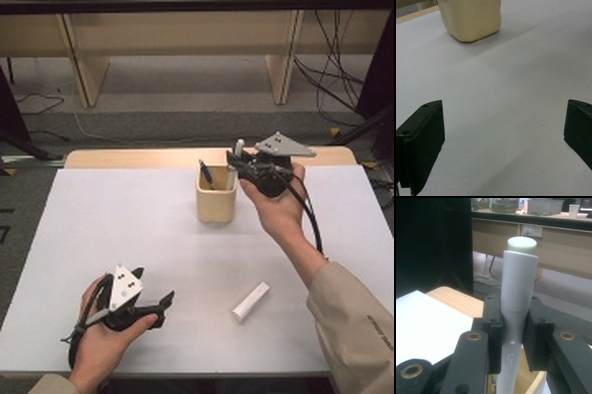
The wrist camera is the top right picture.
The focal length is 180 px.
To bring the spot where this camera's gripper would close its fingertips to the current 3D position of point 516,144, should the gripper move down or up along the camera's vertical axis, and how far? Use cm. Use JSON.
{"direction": "down", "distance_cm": 3.6}

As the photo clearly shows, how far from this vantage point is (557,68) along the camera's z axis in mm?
238

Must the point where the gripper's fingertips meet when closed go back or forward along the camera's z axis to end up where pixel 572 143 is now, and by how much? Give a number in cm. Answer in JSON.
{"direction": "back", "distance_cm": 2.0}

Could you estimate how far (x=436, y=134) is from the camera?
0.088 metres

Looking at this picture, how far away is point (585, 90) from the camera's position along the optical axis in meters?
0.209

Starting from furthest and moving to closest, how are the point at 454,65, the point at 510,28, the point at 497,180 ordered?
1. the point at 510,28
2. the point at 454,65
3. the point at 497,180

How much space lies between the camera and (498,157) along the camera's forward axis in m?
0.158

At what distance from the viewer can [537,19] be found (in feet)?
1.130

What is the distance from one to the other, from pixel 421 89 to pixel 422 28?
0.581 feet

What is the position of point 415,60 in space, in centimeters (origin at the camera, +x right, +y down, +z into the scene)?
(-12.2, -5.9, 27.1)

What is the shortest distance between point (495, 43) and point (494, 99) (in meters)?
0.123

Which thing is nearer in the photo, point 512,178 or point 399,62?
point 512,178

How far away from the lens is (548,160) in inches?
6.07

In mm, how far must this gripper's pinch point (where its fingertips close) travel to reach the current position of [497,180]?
68

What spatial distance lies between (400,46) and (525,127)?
10.24 inches

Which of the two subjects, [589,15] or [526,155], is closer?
[526,155]

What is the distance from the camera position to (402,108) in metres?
0.204

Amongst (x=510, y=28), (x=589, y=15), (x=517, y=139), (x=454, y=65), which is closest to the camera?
(x=517, y=139)

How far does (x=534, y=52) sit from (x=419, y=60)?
17.6cm

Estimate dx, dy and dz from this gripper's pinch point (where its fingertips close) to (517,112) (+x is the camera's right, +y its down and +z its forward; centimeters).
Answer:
(1.8, 0.8, 7.8)

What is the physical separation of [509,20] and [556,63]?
0.501 ft

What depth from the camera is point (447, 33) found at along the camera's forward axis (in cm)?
32.3

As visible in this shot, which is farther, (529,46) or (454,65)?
(529,46)

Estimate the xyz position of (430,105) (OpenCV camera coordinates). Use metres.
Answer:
(-0.033, 0.004, 0.092)

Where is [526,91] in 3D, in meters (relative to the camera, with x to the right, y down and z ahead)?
(0.038, -0.008, 0.213)

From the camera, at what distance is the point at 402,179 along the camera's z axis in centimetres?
6.9

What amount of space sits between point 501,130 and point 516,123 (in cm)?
1.7
